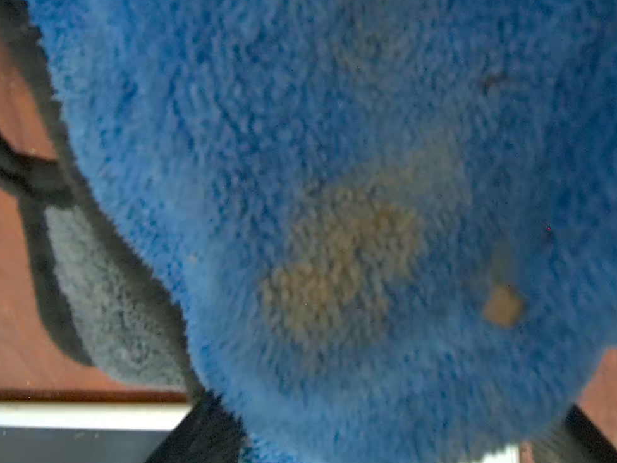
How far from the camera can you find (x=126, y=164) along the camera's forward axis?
3.53 inches

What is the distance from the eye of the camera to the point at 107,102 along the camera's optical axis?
0.09m

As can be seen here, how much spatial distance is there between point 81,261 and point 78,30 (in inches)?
2.46

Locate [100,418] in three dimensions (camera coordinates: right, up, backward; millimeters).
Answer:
(-70, -60, -179)

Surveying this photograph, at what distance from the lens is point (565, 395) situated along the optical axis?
71mm

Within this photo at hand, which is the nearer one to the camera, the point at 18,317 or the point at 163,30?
the point at 163,30

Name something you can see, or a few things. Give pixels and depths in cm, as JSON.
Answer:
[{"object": "fluffy blue cleaning mitt", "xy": [394, 57], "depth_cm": 7.0}]

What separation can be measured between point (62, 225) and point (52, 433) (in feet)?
0.33

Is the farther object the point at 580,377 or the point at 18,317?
the point at 18,317

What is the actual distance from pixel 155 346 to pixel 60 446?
0.09 meters

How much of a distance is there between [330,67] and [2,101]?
96mm

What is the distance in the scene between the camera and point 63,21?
0.283ft

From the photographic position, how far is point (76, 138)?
0.306 feet

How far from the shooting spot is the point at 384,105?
2.86 inches

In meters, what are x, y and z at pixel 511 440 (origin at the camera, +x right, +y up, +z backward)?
(0.036, -0.034, -0.074)

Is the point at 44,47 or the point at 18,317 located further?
the point at 18,317

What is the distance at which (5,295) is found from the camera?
0.16m

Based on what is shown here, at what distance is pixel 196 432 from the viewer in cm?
8.9
